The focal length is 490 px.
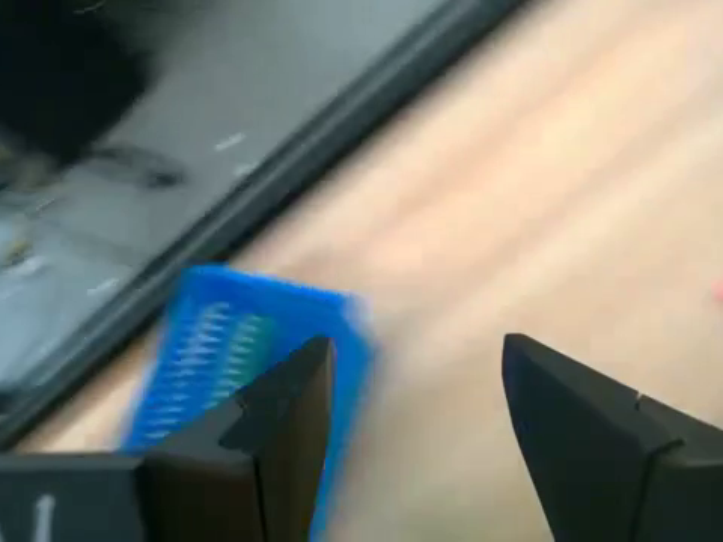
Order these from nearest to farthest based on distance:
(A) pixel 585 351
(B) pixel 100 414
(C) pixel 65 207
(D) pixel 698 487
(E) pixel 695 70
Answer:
(D) pixel 698 487, (A) pixel 585 351, (E) pixel 695 70, (B) pixel 100 414, (C) pixel 65 207

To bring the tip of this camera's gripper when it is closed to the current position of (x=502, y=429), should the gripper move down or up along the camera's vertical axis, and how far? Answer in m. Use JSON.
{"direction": "down", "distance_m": 0.055}

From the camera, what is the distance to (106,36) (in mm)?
1976

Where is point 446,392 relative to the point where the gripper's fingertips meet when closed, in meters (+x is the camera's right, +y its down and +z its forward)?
(0.030, 0.042, 0.138)

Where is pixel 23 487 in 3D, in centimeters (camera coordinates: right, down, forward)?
(-2.5, 1.6, 3.6)

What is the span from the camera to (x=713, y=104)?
236 mm

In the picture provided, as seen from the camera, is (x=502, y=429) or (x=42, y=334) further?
(x=42, y=334)

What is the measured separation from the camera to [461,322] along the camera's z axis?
256 millimetres

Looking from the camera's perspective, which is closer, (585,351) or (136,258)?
(585,351)

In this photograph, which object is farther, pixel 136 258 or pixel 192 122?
pixel 192 122

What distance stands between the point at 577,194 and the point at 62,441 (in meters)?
0.389

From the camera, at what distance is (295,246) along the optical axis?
1.081 ft

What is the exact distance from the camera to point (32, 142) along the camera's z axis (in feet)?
6.688

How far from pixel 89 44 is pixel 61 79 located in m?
0.179

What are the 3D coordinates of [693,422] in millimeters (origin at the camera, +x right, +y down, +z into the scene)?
(46, 21, 65)

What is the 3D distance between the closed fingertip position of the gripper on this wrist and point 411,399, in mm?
153

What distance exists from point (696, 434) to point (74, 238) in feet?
7.748

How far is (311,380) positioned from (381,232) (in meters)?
0.224

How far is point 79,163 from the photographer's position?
7.214 ft

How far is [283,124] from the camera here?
171.9 cm

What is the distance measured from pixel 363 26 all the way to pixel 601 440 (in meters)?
1.862

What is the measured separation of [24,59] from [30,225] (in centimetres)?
74.7

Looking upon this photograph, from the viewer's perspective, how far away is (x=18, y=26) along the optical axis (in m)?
1.795

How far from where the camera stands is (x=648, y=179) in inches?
9.36

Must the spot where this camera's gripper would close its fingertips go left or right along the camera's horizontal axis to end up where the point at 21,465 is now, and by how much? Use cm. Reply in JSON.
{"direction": "left", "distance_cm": 3.9}

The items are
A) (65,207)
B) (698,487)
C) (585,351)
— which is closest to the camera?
(698,487)

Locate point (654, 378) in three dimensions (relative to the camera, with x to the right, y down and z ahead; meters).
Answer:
(0.127, 0.047, 0.206)
